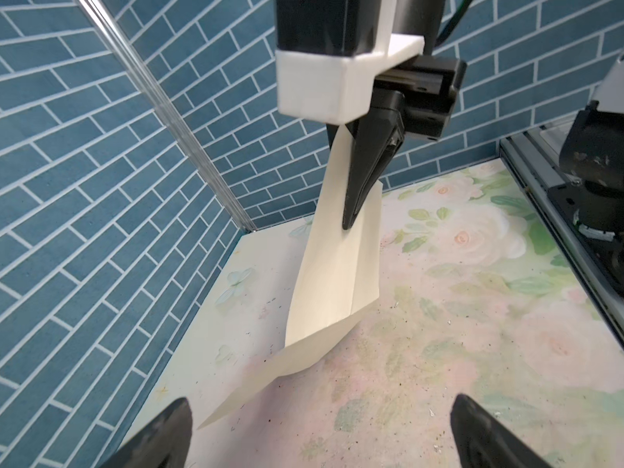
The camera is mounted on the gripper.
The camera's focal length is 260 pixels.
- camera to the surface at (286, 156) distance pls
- 0.729 m
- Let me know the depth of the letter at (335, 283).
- 0.210 m
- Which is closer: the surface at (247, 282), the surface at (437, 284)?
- the surface at (437, 284)
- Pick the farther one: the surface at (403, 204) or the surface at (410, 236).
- the surface at (403, 204)
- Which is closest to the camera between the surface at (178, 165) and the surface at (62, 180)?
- the surface at (62, 180)
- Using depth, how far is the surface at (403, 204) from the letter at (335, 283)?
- 0.429 m
